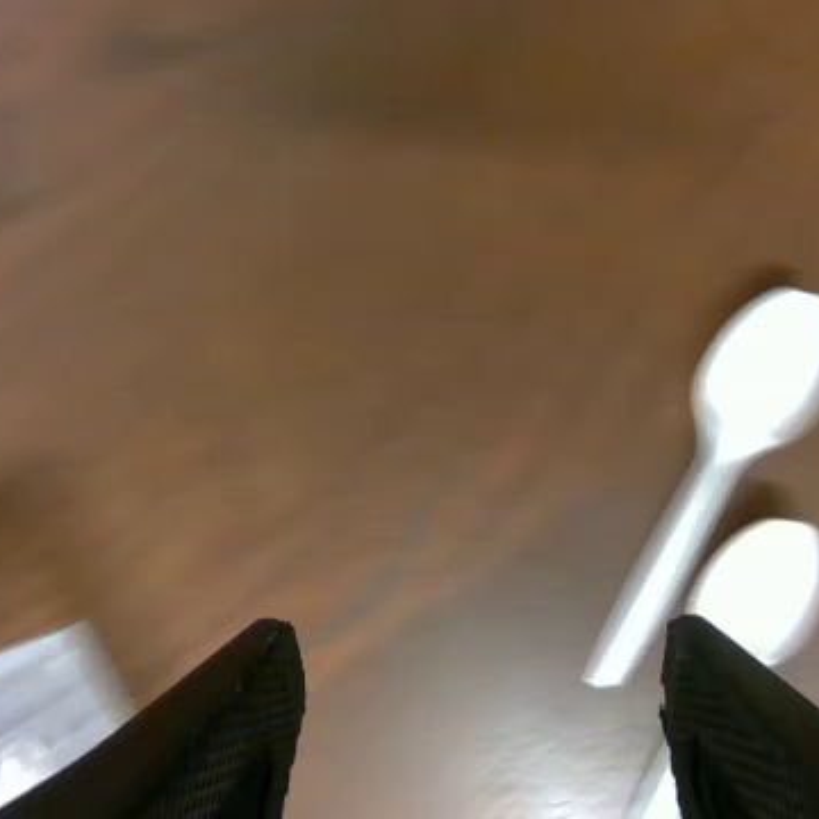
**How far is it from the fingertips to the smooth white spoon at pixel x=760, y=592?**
roughly 0.221 m

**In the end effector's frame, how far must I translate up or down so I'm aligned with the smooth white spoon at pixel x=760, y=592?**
down: 0.111 m

